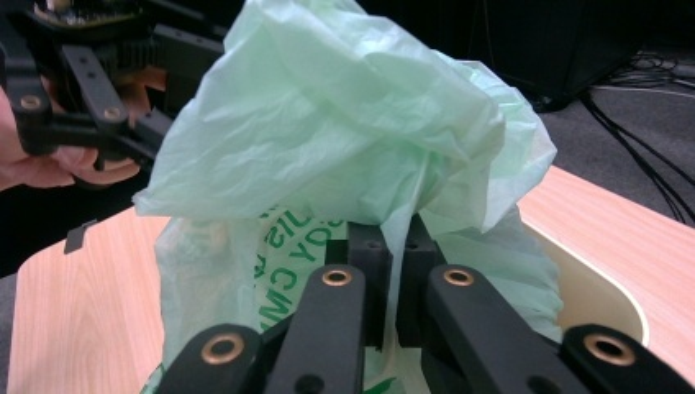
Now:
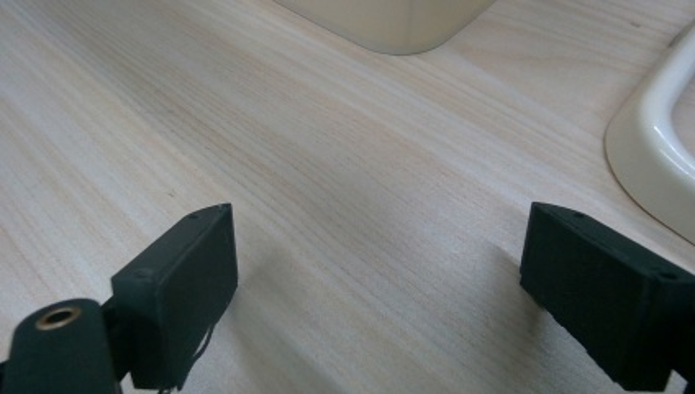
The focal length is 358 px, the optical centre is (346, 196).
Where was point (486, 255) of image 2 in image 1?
out of view
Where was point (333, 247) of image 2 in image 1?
out of view
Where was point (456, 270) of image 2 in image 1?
out of view
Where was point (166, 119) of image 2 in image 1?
out of view
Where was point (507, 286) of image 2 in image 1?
out of view
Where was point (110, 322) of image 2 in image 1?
on the gripper
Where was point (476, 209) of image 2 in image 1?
out of view
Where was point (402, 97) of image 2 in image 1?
out of view
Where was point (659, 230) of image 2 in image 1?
out of view
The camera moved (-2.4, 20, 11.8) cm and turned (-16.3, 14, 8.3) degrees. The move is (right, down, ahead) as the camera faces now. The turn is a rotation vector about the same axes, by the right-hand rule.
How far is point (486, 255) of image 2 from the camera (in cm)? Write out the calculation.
In image 1: out of view, so can't triangulate
Depth by eye ≈ 10.4 cm
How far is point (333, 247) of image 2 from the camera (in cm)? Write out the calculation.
In image 1: out of view, so can't triangulate
Depth by eye ≈ 10.8 cm
